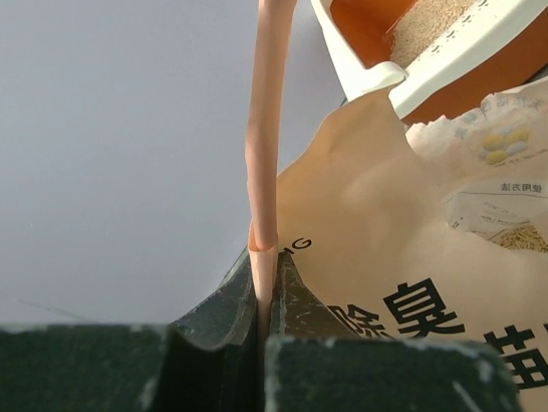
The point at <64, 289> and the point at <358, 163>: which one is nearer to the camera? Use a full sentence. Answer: Of the two, the point at <64, 289> and the point at <358, 163>, the one nearest the camera is the point at <358, 163>.
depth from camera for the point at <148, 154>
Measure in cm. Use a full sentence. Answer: The range from the camera to the point at <148, 154> is 65.6 cm.
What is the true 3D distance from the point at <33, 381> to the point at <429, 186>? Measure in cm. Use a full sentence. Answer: The point at <429, 186> lies at a distance from the point at <33, 381> of about 12.8 cm.
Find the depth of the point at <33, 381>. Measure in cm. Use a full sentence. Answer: The camera sees the point at <33, 381> at a depth of 3.2 cm.
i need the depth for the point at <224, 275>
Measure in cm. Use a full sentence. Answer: The depth at the point at <224, 275> is 79.9 cm.
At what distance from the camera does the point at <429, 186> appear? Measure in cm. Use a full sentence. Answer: In this image, the depth of the point at <429, 186> is roughly 13.4 cm.
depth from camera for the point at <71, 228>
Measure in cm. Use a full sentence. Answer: The distance between the lens and the point at <71, 228> is 67.4 cm.
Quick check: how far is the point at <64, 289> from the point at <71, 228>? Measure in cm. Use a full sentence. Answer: In the real scene, the point at <64, 289> and the point at <71, 228> are separated by 12.7 cm, point to point.
